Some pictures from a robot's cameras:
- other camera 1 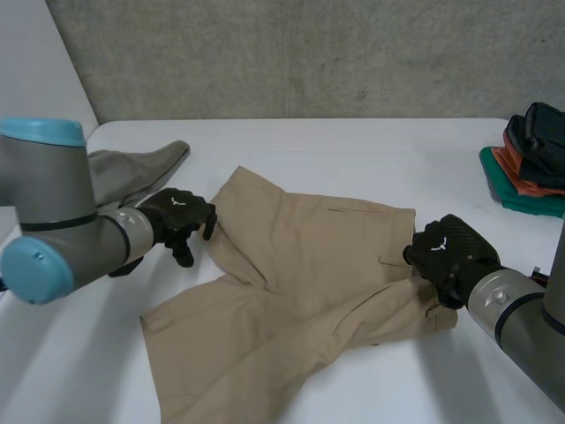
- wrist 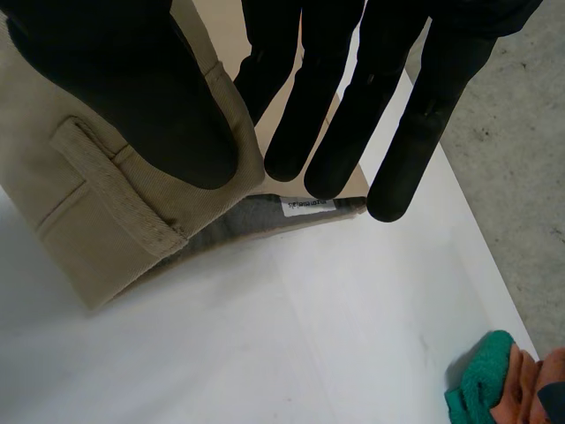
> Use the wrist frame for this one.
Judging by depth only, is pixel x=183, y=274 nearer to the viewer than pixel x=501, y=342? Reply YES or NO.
YES
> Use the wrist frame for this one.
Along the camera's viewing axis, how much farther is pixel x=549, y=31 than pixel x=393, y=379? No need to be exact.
It's 0.24 m deeper.
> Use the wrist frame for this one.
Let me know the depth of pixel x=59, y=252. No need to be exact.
Roughly 0.14 m.
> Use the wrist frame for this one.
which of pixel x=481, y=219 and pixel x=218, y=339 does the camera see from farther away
That would be pixel x=481, y=219.
